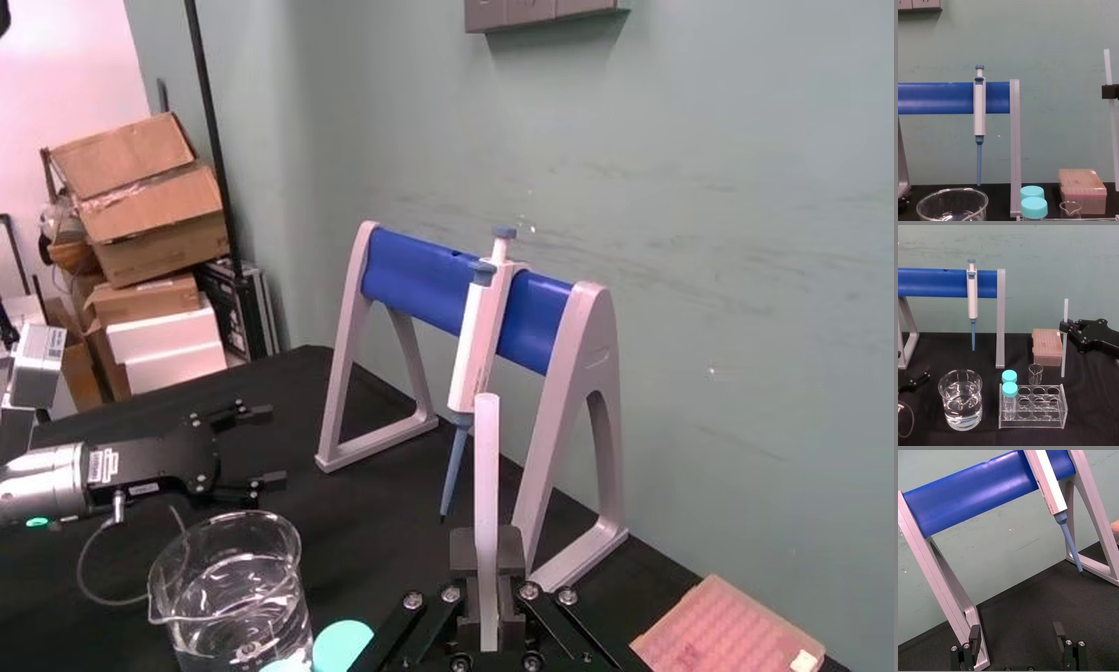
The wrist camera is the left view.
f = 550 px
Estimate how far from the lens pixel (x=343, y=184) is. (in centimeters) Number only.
125.2
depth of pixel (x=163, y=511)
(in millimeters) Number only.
566
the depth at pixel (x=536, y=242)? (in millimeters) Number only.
866
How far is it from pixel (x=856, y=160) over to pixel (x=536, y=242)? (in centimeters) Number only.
42.5
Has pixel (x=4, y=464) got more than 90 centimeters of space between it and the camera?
Nope
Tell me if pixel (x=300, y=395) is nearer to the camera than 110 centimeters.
Yep
